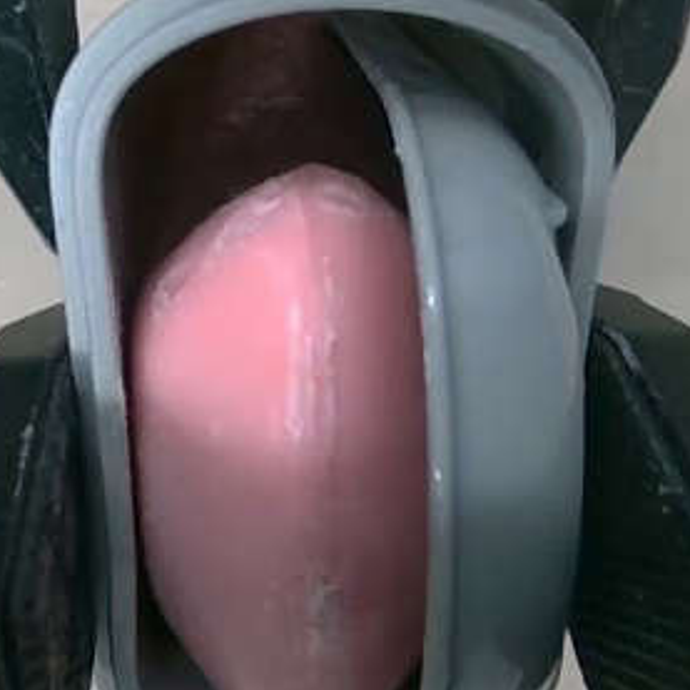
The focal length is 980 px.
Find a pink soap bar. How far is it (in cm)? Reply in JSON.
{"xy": [277, 352], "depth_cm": 6.2}
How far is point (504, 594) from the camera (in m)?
0.065
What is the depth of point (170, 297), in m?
0.070
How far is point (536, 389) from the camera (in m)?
0.063
